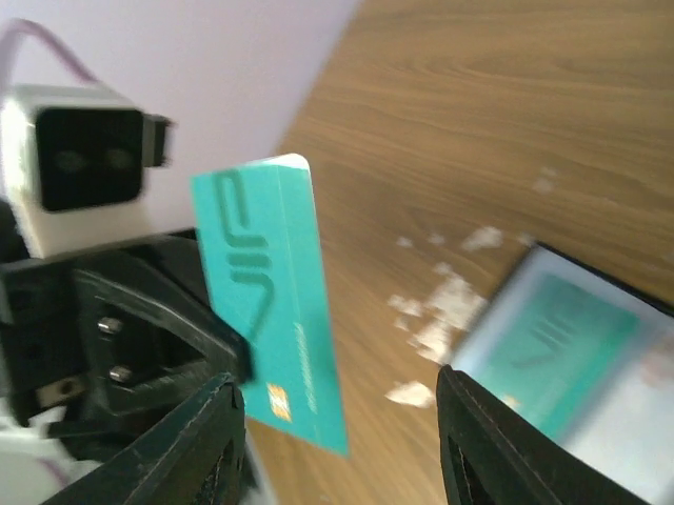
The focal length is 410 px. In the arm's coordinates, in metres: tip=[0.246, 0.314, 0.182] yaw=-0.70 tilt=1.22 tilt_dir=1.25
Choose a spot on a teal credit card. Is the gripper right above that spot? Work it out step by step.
Teal credit card: pixel (254, 207)
Going straight down, the gripper lands at: (595, 463)
Offset right in the picture: about -0.012 m
Offset up in the picture: about 0.051 m
Picture right, in the arm's axes = (cos(yaw), sin(yaw)) = (cos(-0.70), sin(-0.70)) = (0.765, -0.644)
Picture up, in the arm's axes = (-sin(yaw), cos(yaw)) = (0.644, 0.765)
Move = offset right * picture right + offset up * picture up = -0.012 * (0.765, -0.644) + 0.051 * (0.644, 0.765) = (0.024, 0.047) m
Goal = tip + move = (0.246, 0.314) + (0.024, 0.047) = (0.270, 0.361) m
Length of the move = sqrt(0.024^2 + 0.047^2) = 0.053 m
Lined up (within 0.02 m)? 0.053 >= 0.02, so no
